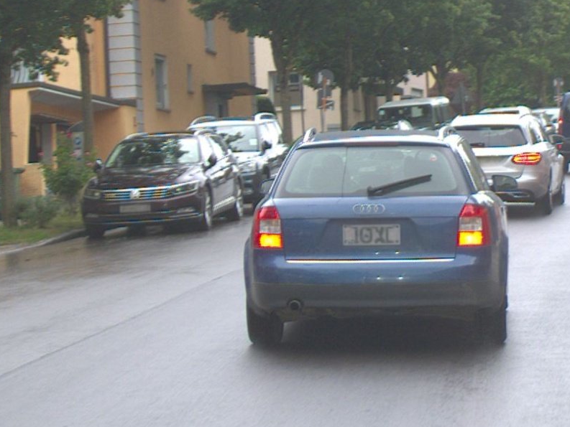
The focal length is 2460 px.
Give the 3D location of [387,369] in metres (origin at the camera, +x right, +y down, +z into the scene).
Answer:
(0.61, 0.93, 14.79)

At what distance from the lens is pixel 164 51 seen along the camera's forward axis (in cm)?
5868

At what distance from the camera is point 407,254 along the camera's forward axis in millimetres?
15121

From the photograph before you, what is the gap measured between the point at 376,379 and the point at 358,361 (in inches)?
47.9

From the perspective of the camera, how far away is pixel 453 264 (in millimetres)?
15036

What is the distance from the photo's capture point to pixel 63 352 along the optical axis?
16.1 m

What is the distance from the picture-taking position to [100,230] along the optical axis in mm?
35567

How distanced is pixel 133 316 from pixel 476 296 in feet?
12.2

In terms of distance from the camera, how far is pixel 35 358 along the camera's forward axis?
617 inches

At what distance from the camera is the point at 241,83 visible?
65131mm

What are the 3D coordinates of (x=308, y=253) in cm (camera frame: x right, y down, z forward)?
(15, 25, 1522)

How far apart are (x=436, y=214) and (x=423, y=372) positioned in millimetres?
1146

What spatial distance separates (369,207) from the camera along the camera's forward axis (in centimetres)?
1513

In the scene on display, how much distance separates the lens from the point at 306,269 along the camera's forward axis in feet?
49.7

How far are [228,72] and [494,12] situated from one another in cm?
1001

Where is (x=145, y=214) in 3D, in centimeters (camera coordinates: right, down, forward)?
(-200, 1, 3530)

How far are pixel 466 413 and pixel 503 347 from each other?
318cm
